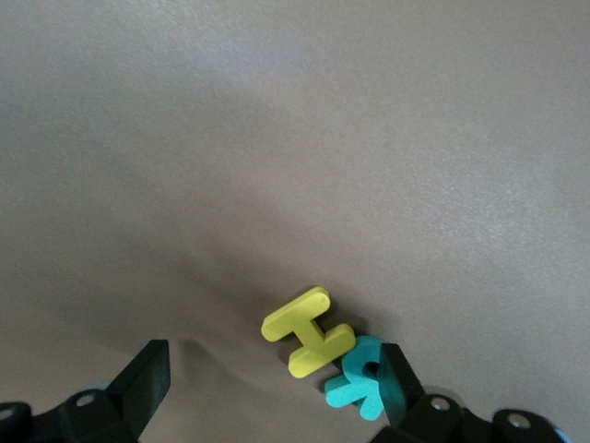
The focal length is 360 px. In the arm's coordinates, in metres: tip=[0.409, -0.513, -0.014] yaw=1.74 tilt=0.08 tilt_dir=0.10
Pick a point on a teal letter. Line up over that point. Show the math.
Teal letter: pixel (355, 380)
Where the gripper would land: (275, 360)
Offset right in the picture ≈ 0.035 m
Offset up in the picture ≈ -0.001 m
Picture right, in the arm's axes = (cos(yaw), sin(yaw)) = (cos(1.74), sin(1.74)) = (-0.168, 0.986)
Picture up, in the arm's axes = (-sin(yaw), cos(yaw)) = (-0.986, -0.168)
Move = offset right × picture right + offset up × picture up = 0.035 × (-0.168, 0.986) + (-0.001) × (-0.986, -0.168) = (-0.005, 0.035) m
New position = tip + move = (0.409, -0.513) + (-0.005, 0.035) = (0.404, -0.478) m
Distance to move = √((-0.005)² + 0.035²) = 0.035 m
Lined up before the move (within 0.02 m)? 0.035 ≥ 0.02, so no
